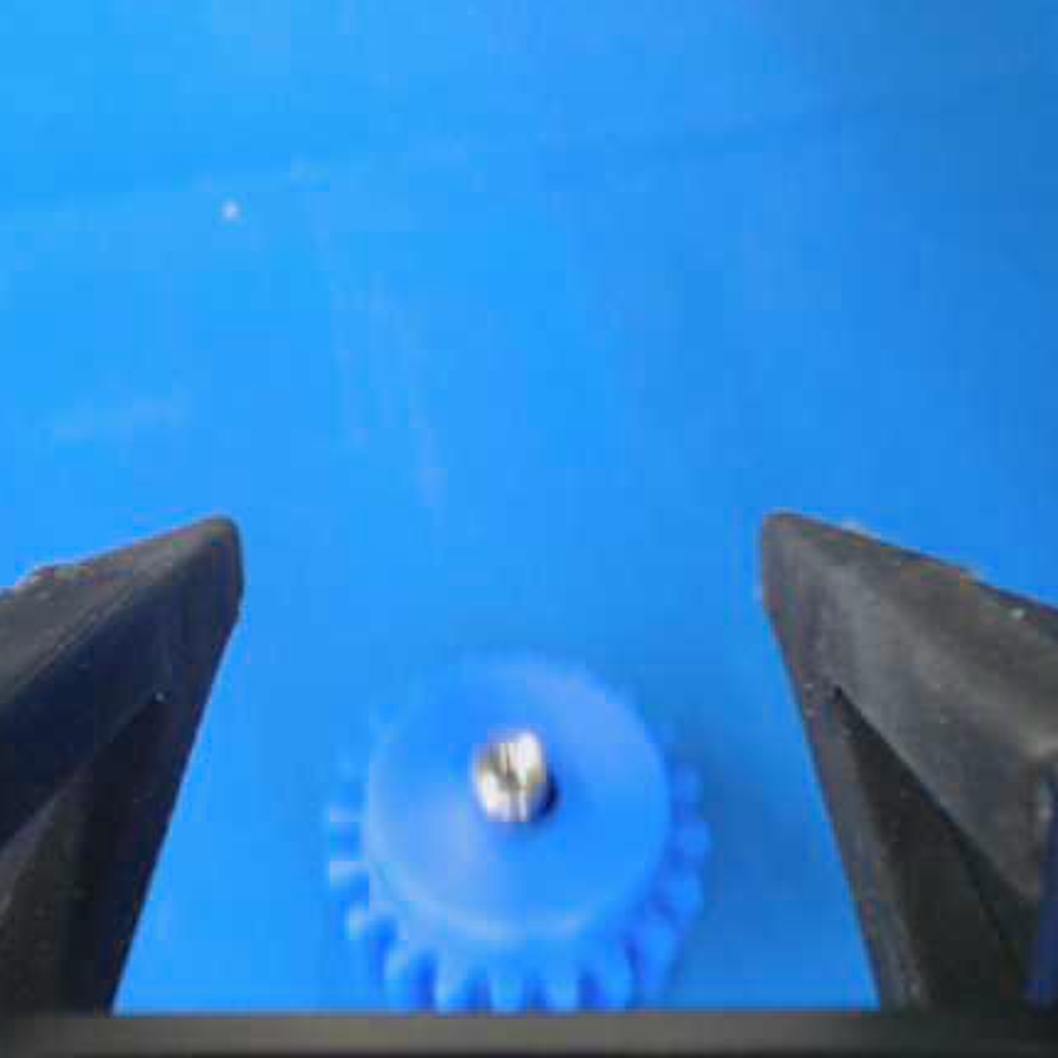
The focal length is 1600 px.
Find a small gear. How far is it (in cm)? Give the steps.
Pixel: (517, 837)
Edge pixels: (328, 835), (707, 835)
Apparent span = 707 - 328 = 379 px
Physical span ≈ 6.2 cm
Depth = focal length × physical span / apparent span = 1600 × 6.2 / 379 = 26.2 cm
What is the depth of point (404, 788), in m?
0.252
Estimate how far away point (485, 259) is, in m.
0.368
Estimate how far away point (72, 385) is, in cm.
34.6
